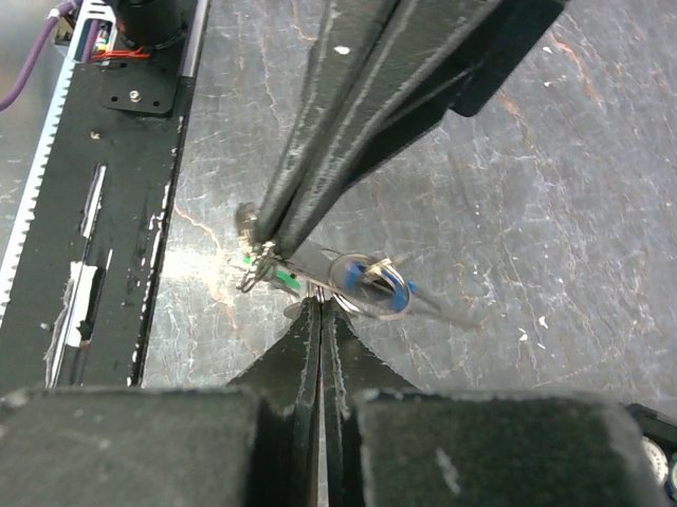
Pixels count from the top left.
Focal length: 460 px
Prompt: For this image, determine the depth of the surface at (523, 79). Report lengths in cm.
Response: around 50.6 cm

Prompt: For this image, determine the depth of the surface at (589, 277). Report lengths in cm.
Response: around 44.4 cm

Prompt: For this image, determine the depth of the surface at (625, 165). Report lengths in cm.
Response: around 48.7 cm

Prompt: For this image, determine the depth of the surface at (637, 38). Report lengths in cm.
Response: around 54.3 cm

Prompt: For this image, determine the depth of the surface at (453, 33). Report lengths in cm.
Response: around 9.9 cm

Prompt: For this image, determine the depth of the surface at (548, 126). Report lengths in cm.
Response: around 49.1 cm

